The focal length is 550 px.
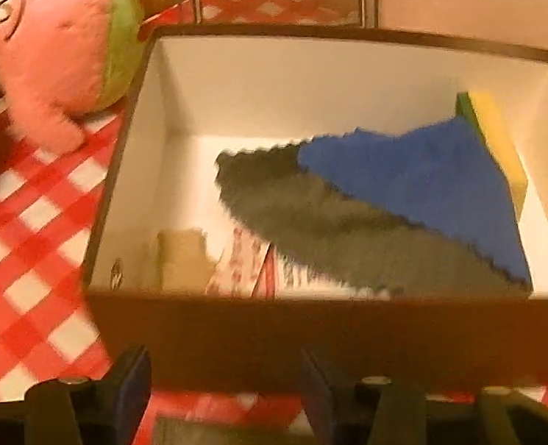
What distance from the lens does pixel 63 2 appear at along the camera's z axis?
39.6cm

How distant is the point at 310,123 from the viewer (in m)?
0.469

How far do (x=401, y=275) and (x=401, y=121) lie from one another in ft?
0.510

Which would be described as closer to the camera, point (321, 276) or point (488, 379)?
point (488, 379)

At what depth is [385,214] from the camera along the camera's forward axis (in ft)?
1.260

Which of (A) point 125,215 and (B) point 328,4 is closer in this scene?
(A) point 125,215

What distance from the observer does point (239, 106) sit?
45.6 centimetres

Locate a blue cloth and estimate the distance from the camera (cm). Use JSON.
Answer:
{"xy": [418, 182], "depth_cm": 38.7}

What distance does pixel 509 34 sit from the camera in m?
0.523

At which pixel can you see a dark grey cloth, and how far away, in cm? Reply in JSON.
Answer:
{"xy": [315, 226], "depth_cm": 39.4}

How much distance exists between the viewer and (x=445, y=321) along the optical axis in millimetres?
258

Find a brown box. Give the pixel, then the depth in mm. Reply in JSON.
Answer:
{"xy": [389, 335], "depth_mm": 270}

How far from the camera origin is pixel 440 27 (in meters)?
0.575

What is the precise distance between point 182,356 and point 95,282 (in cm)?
6.4

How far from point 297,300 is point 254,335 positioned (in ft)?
0.127

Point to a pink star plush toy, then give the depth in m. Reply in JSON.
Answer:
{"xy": [37, 26], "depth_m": 0.393}

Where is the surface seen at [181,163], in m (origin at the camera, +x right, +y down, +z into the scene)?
(-0.078, -0.050, 0.458)

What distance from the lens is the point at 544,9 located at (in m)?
0.478

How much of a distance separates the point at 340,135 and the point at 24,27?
0.928 feet

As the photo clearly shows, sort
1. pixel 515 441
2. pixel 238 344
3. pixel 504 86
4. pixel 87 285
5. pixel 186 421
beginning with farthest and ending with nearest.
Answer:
pixel 504 86 > pixel 186 421 > pixel 238 344 > pixel 87 285 > pixel 515 441

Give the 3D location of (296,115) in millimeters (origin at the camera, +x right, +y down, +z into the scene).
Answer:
(19, -91, 463)
